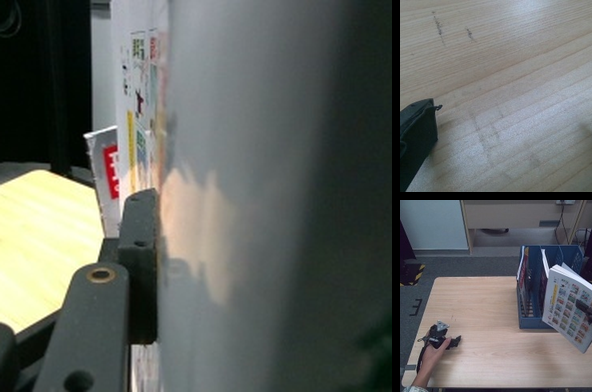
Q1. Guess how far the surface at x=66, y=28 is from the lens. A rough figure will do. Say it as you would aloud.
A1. one hundred fifty-five centimetres

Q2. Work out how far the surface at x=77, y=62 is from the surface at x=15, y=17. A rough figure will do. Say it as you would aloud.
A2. thirty-three centimetres

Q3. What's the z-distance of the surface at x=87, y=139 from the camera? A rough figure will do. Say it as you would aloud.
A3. twenty-nine centimetres

